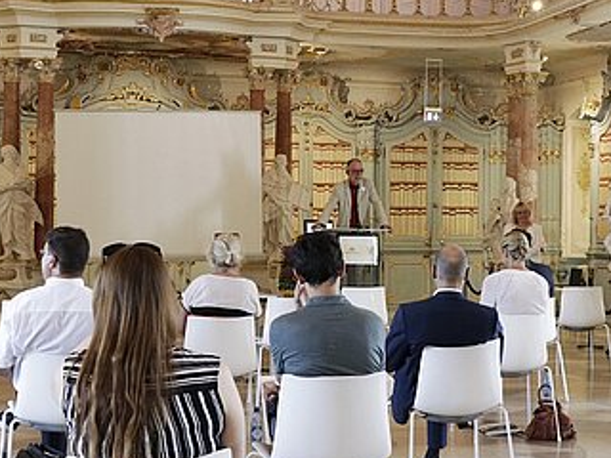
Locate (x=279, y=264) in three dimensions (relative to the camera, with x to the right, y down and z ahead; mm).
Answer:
(-316, 435, 15247)

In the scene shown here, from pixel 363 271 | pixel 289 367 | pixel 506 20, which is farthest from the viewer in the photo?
pixel 506 20

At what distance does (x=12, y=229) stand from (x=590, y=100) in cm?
805

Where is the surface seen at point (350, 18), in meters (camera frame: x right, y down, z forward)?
(0.58, -2.71, 15.83)

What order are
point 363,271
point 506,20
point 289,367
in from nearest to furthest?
point 289,367 < point 363,271 < point 506,20

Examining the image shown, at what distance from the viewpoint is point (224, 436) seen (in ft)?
11.1

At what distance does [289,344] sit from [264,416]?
2.80ft

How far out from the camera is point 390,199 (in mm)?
18473

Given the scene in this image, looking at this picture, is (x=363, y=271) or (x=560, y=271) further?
(x=560, y=271)

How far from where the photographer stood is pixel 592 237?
17127 millimetres

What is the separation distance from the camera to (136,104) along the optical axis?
56.6 feet

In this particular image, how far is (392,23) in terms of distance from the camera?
15.9 m

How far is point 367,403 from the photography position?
4.51m

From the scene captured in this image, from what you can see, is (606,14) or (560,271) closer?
(606,14)

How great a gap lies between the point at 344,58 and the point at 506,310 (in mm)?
10643

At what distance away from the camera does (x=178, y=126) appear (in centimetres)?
1506

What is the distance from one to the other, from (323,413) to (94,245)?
11.3 m

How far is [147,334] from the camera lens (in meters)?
3.04

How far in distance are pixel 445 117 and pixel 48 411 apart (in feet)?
45.6

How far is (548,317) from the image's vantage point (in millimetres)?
7972

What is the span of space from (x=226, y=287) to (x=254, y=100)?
8.12m

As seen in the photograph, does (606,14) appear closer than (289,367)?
No

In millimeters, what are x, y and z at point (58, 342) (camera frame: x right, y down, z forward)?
(-1038, 477, 5249)
